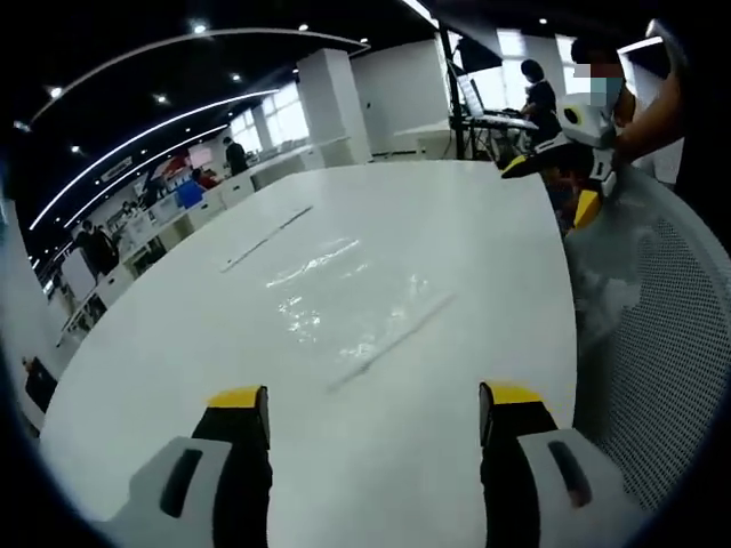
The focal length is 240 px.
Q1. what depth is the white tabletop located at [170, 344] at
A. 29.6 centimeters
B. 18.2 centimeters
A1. A

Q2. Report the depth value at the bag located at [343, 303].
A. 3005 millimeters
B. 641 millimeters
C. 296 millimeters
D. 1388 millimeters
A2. C

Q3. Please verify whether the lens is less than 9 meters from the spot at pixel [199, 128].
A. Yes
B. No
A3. A

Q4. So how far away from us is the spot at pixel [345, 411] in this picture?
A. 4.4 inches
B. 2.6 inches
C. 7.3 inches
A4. C

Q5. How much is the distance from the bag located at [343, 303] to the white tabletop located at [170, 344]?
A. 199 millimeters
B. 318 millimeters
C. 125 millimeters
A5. B

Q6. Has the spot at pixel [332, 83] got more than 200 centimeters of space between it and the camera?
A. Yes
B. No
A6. A

